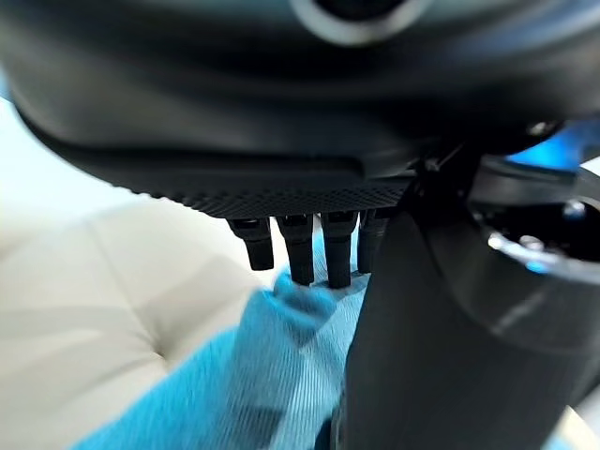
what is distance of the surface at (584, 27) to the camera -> I'd say 4.1 cm.
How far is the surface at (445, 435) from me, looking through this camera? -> 6.1 cm from the camera.
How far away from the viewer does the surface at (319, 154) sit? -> The camera is 6.1 cm from the surface at (319, 154).
